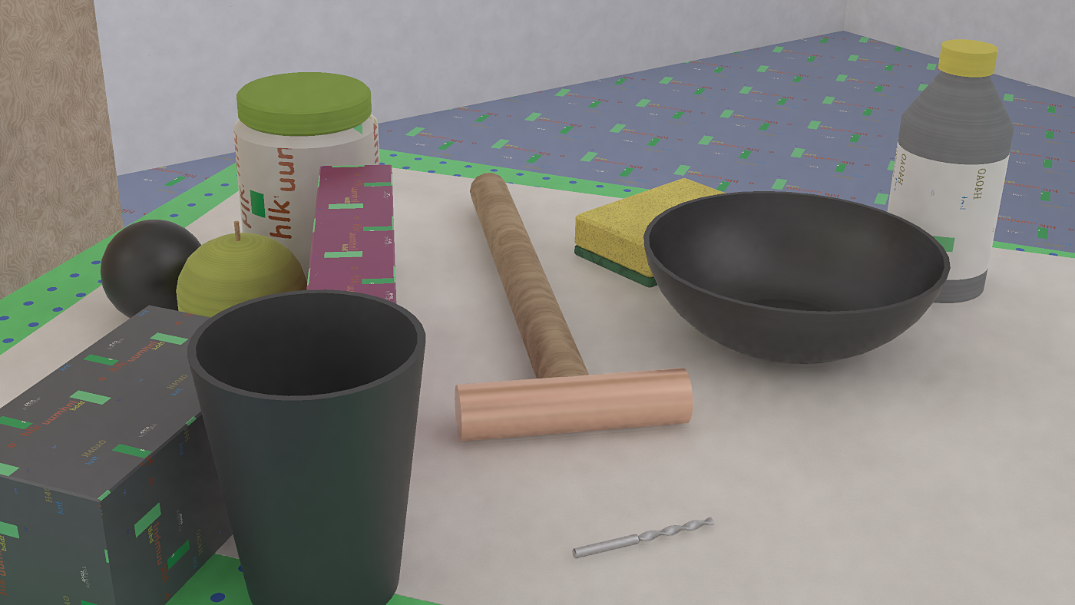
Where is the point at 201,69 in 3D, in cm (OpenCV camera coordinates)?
(-88.3, -61.3, 343.9)

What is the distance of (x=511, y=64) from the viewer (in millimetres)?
4035

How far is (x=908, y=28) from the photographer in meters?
4.647

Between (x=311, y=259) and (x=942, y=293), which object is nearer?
(x=311, y=259)

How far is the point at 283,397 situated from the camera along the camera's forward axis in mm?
437

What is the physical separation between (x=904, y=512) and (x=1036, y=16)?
406.5cm

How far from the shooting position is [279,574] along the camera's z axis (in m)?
0.481

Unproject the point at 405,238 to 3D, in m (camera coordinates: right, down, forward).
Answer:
(-0.084, -0.041, 0.828)

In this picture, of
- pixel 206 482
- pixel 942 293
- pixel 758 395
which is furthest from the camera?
pixel 942 293

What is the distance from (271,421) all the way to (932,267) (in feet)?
1.322

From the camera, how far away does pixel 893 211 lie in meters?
0.759

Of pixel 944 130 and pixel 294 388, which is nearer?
pixel 294 388

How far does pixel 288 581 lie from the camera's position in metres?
0.482

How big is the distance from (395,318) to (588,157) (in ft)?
10.289

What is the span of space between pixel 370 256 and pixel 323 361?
0.256ft

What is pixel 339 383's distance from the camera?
0.521m

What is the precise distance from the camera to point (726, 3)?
14.699 feet
